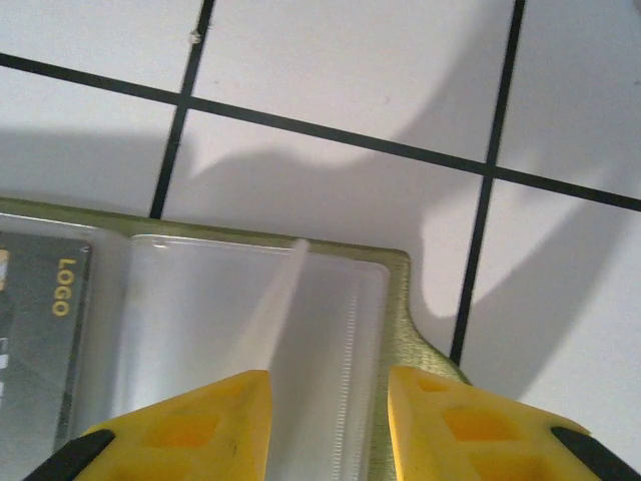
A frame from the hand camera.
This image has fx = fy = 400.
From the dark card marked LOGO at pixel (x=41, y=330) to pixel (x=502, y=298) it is 13.4 centimeters.
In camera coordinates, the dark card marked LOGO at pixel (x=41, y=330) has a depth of 10.6 centimeters.
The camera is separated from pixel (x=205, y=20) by 12.5 centimeters.
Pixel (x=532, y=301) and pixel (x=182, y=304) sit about 10.9 centimeters from each other.
